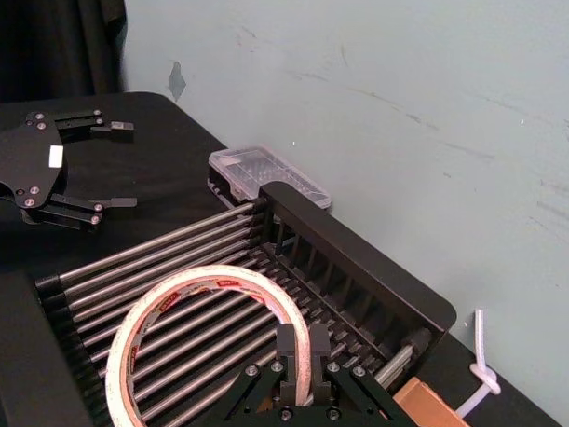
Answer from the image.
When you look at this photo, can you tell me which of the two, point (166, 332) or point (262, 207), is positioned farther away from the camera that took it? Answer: point (262, 207)
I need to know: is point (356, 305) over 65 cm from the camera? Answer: No
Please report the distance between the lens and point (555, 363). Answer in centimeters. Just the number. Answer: 30.0
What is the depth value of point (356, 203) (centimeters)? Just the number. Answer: 43.4
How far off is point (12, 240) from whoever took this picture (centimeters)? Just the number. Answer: 38.7
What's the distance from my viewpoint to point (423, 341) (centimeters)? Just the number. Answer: 25.6
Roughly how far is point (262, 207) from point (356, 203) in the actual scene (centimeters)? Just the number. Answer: 12.3
